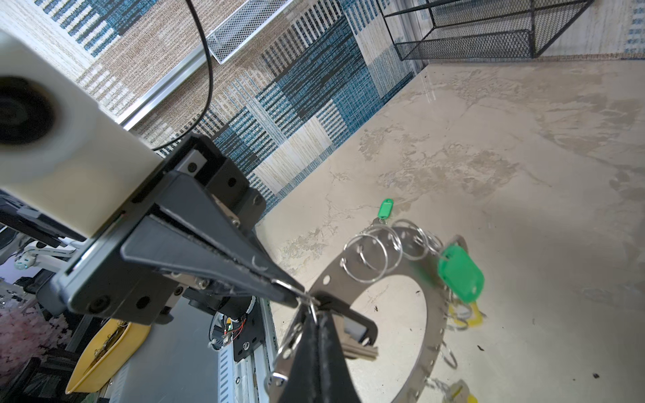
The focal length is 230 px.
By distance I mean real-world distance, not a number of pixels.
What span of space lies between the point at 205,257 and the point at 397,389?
29.1 centimetres

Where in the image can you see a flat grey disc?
[432,314]

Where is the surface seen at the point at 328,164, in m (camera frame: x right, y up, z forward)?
(0.028, 0.095, 0.671)

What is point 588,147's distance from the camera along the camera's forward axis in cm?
30.7

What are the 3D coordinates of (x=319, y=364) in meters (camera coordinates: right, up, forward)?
(0.000, -0.046, 0.068)

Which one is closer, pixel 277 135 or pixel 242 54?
pixel 242 54

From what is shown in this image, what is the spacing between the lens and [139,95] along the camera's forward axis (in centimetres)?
53.6

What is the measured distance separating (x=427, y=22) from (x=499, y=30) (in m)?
0.189

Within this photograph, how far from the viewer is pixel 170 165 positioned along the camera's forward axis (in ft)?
0.439

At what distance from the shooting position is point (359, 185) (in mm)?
533

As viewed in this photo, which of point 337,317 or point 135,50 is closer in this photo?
point 337,317

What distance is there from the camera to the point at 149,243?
10.4 cm

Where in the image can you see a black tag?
[352, 327]

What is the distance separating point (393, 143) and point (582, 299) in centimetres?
40.1

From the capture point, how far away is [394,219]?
41.7cm

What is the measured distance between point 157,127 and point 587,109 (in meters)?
0.843

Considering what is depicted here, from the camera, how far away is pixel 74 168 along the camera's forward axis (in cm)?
9.4

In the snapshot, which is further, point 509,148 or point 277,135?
point 277,135

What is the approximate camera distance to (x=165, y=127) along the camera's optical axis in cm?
57.7
